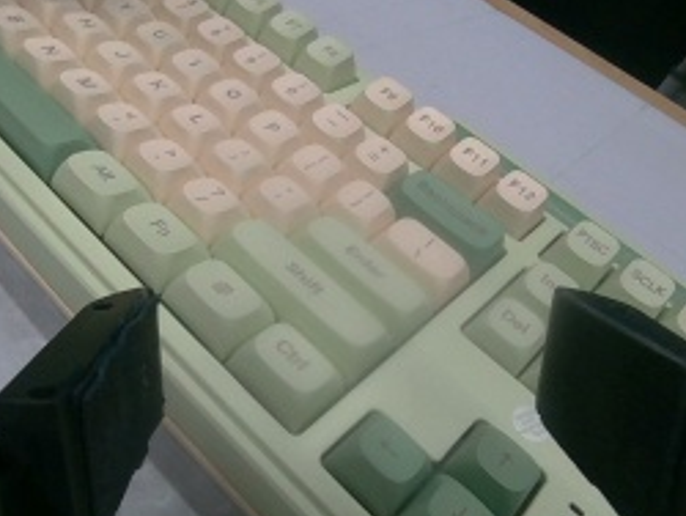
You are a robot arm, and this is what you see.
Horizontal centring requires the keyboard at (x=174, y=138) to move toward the right.
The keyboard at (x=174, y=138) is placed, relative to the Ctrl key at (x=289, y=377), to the left in this shot.
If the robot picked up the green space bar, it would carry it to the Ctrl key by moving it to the right in the frame.
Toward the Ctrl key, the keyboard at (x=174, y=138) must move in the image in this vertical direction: down.
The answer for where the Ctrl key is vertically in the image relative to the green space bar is down.
